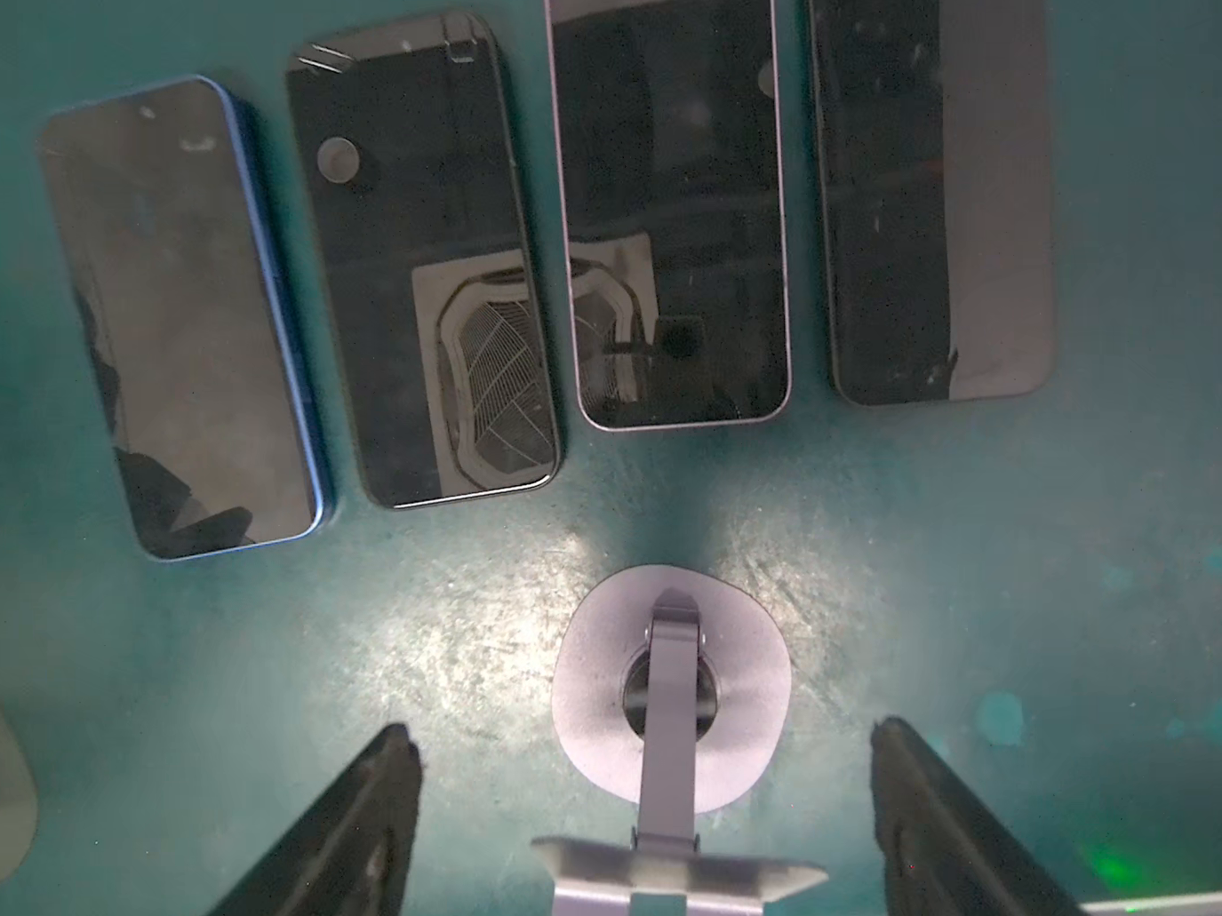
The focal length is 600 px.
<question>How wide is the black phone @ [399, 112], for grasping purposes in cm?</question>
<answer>Approximately 7.1 centimeters.</answer>
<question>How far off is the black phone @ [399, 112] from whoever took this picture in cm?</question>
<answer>The black phone @ [399, 112] sits about 20.0 centimeters away.</answer>
